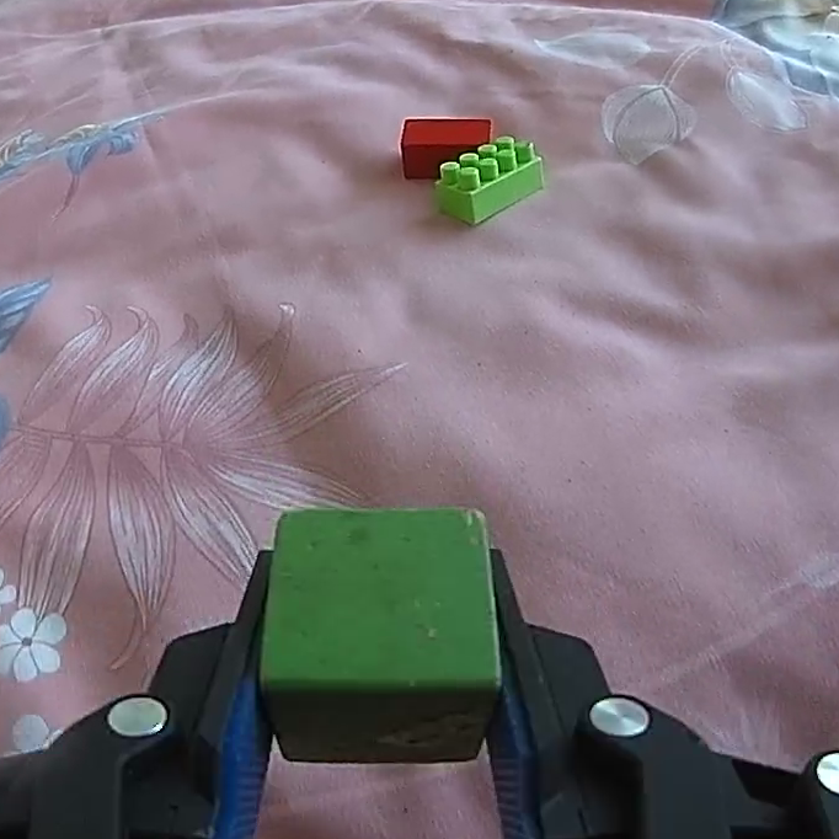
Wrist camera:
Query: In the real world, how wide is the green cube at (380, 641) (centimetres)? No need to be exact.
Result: 3
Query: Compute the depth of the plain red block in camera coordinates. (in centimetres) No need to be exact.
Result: 31
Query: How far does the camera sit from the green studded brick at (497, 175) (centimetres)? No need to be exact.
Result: 29
